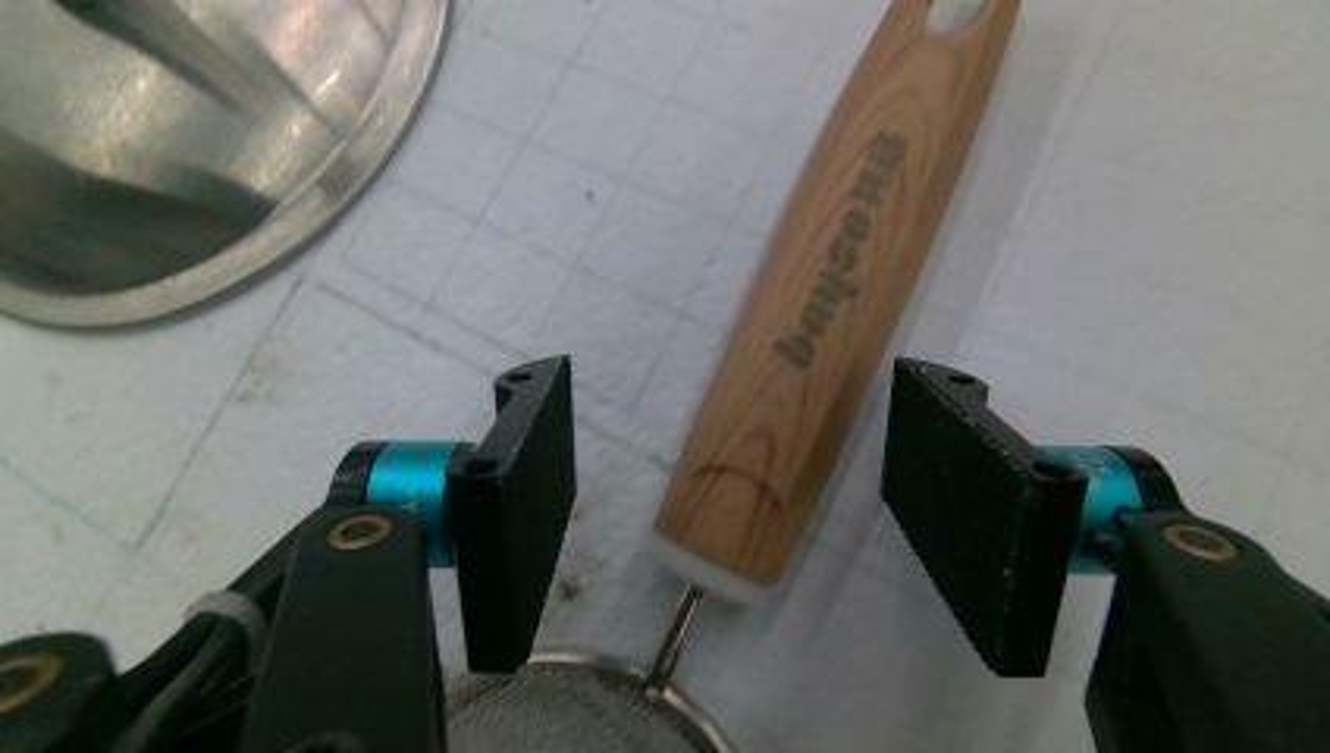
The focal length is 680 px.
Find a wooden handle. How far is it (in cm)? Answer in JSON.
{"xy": [810, 337], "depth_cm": 10.3}
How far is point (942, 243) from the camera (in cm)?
12.3
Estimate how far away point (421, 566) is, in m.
0.061
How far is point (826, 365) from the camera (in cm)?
10.2
